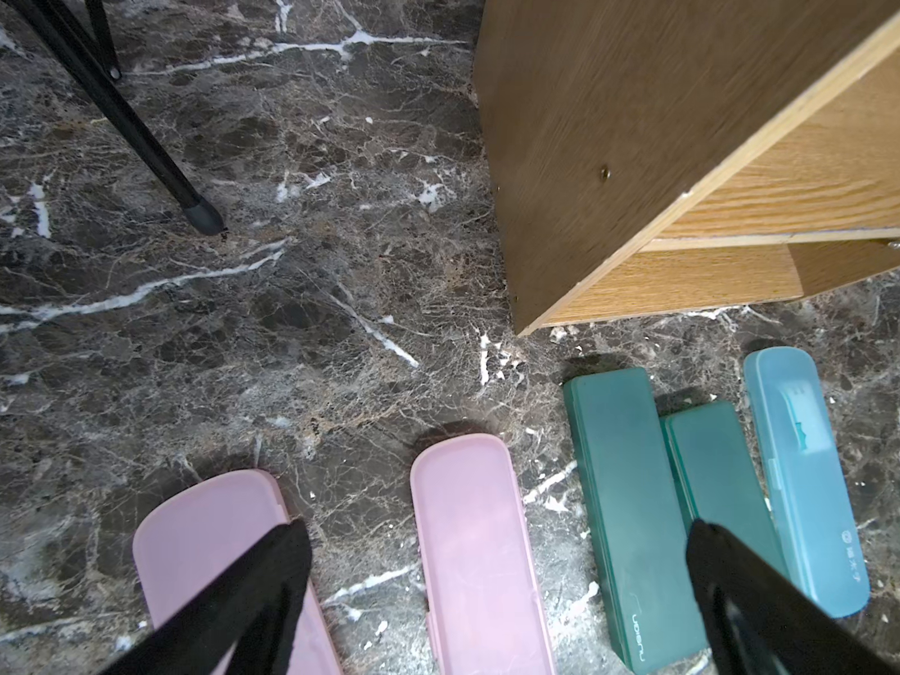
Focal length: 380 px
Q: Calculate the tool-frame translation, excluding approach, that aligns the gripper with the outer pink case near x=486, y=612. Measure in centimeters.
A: Left by 1.2 cm, down by 18.4 cm.
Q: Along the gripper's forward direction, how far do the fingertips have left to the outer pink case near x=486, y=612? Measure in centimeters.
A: 8.2 cm.
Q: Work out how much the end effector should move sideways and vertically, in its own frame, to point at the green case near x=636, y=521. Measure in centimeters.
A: Right by 9.8 cm, down by 16.1 cm.
